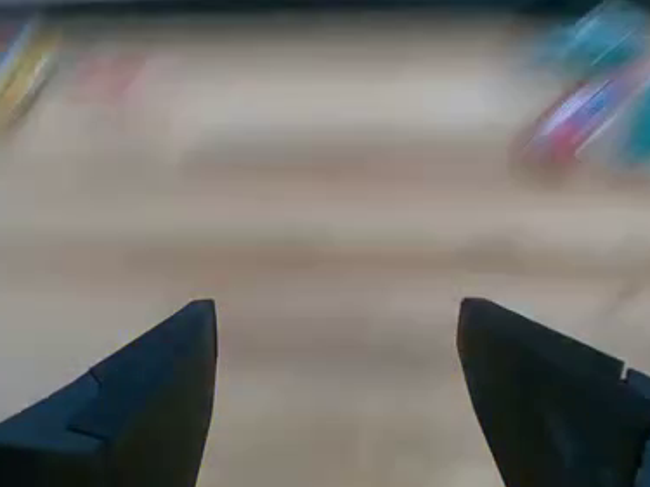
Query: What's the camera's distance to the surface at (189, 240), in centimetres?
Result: Roughly 27.6 centimetres.
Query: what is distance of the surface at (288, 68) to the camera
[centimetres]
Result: Roughly 30.0 centimetres.
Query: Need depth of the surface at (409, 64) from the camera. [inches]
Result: Roughly 11.6 inches.
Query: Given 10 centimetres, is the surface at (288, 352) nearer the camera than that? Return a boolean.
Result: False
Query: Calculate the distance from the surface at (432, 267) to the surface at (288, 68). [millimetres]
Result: Roughly 131 millimetres.
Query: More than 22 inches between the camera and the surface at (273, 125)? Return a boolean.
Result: False
